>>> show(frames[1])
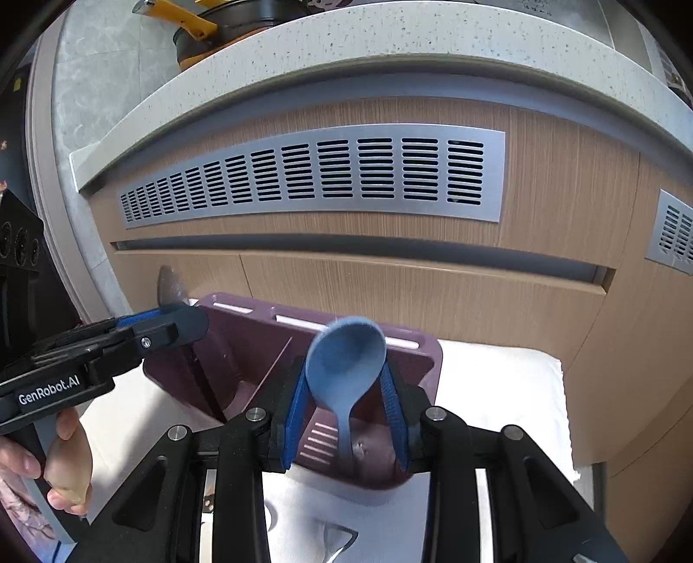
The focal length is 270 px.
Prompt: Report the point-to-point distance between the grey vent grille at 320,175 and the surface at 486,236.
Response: about 159 mm

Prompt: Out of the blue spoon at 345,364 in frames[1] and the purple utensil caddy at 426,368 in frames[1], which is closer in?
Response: the blue spoon

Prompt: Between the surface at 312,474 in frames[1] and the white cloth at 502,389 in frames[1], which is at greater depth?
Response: the white cloth at 502,389 in frames[1]

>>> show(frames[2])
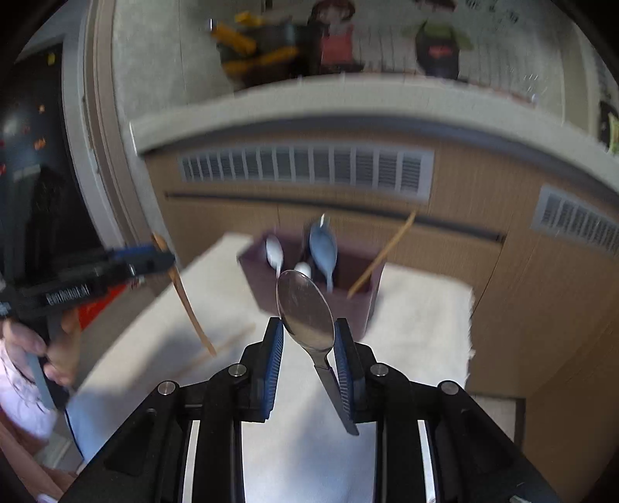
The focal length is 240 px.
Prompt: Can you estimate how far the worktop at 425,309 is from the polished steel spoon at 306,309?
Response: about 275 mm

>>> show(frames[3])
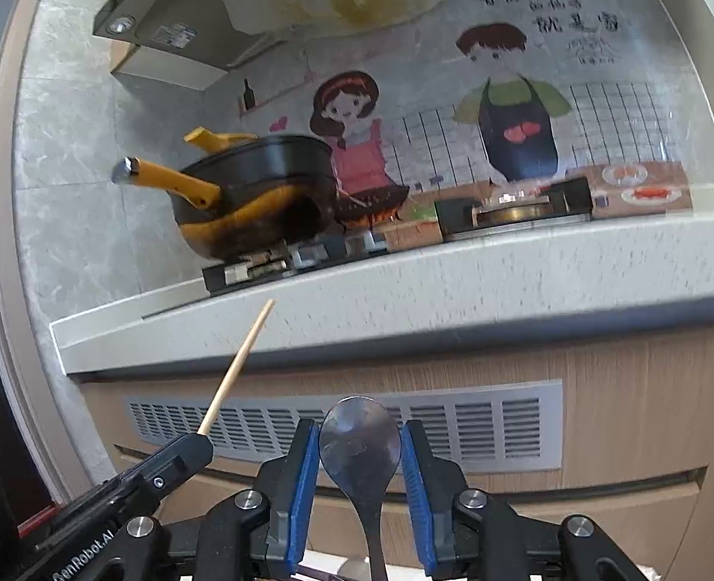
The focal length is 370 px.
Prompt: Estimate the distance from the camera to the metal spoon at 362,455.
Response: about 114 mm

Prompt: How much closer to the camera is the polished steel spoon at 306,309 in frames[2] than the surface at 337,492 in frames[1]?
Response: 25 mm

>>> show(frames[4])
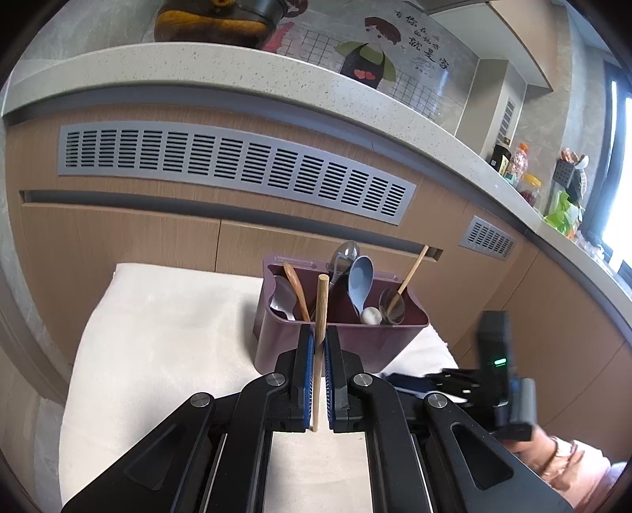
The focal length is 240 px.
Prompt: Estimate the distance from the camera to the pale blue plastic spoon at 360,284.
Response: about 278 mm

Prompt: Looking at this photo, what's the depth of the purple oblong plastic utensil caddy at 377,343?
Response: about 246 mm

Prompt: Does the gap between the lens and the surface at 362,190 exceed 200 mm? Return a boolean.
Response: true

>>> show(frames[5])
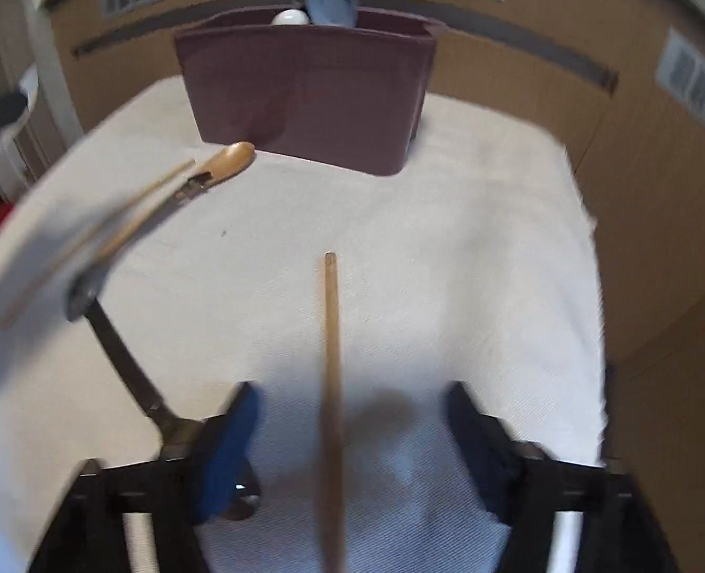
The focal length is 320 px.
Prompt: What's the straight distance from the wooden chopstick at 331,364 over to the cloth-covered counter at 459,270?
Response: about 86 mm

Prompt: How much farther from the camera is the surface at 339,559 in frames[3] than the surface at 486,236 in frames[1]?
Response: 136 mm

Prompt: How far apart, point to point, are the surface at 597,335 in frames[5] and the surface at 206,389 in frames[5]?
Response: about 211 mm

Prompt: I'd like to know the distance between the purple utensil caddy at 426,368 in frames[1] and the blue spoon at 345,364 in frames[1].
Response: about 54 mm

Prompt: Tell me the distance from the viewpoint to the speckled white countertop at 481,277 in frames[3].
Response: about 221 mm

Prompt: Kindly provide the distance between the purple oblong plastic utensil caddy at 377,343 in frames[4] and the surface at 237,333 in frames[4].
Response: about 169 mm

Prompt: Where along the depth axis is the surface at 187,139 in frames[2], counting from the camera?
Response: about 470 mm

